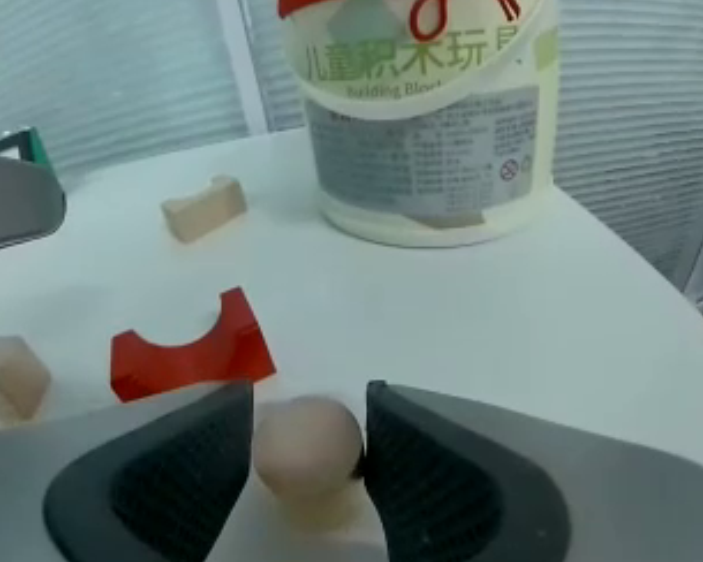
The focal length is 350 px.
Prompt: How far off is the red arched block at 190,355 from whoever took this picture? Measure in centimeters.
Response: 14.4 cm.

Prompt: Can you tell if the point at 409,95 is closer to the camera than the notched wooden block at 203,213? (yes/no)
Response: Yes.

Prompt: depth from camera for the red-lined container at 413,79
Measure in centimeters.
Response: 13.7 cm.

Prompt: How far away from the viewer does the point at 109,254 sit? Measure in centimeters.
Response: 24.3 cm.

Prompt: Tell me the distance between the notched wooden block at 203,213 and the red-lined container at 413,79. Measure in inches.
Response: 7.0 in.

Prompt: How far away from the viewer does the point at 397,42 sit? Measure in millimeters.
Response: 127 mm.

